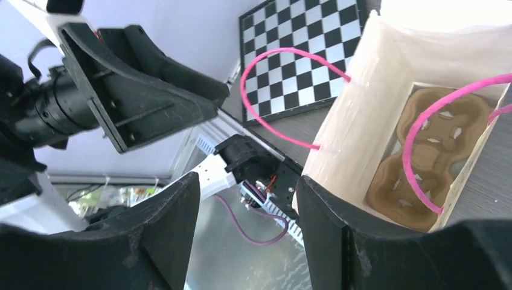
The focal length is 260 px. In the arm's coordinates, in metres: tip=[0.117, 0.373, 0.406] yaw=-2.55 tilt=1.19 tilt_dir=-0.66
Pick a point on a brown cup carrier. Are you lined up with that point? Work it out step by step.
Brown cup carrier: at (448, 135)
Where the gripper would land if it went straight down: (386, 194)
Gap right in the picture ≈ 0.096 m
Gap up in the picture ≈ 0.085 m
Picture right, in the arm's axes = (cos(yaw), sin(yaw)) = (cos(-2.55), sin(-2.55)) = (-0.830, -0.558)
Picture up, in the arm's axes = (-sin(yaw), cos(yaw)) = (0.558, -0.830)
Move = gap right × picture right + gap up × picture up = 0.096 × (-0.830, -0.558) + 0.085 × (0.558, -0.830) = (-0.032, -0.124) m
New position = tip + move = (0.117, 0.373) + (-0.032, -0.124) = (0.085, 0.249) m
Length of the move = √((-0.032)² + (-0.124)²) = 0.128 m
Lined up (within 0.02 m)? 0.128 ≥ 0.02, so no
